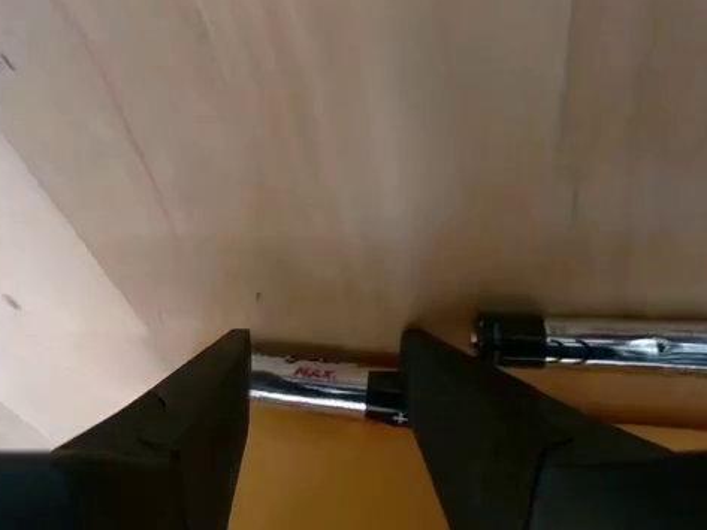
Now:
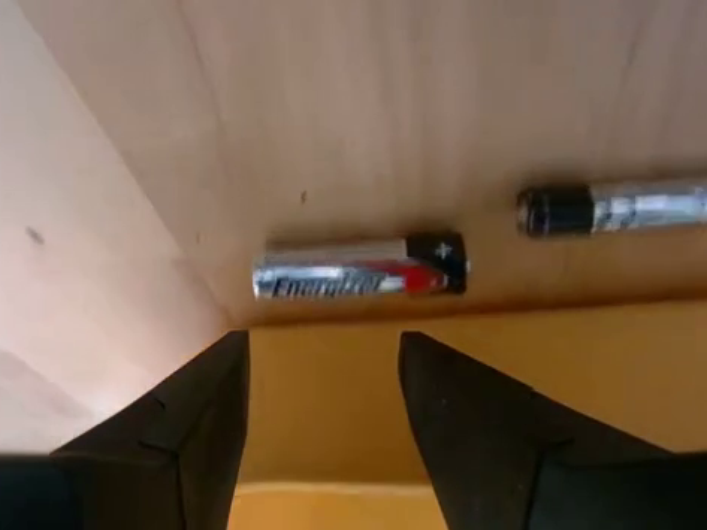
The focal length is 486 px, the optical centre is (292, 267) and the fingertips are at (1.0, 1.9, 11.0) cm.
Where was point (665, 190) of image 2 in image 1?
[626, 331]
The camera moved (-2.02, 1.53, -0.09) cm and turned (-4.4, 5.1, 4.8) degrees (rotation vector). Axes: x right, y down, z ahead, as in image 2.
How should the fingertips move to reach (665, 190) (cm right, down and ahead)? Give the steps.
Match in image 1: (626, 331)
Lens distortion: small
Without the rotation = (626, 331) rotated by (4.4, -5.1, -4.8) degrees = (567, 266)
Parallax in x = 567 - 665 = -98 px
Pixels from centre = 567 - 292 = 275 px
Depth = (focal length * move right - pixels from centre * move ahead) / parallax = (486 * (-2.02) - 275 * (-0.09)) / (-98) = (-981.72 - (-24.75)) / (-98) = -956.97 / (-98) = 9.8 cm
Right of the camera = (x - centre x) * depth / focal length = (665 - 292) * 9.8 / 486 = 7.5 cm
Down from the camera = (y - centre y) * depth / focal length = (190 - 267) * 9.8 / 486 = -1.6 cm
From the fingertips = (right, down, depth) - fingertips = (7.5, -1.6, 9.8) - (1.0, 1.9, 11.0) = (6.5, -3.5, -1.2) cm
Is that point where the fingertips would close? no
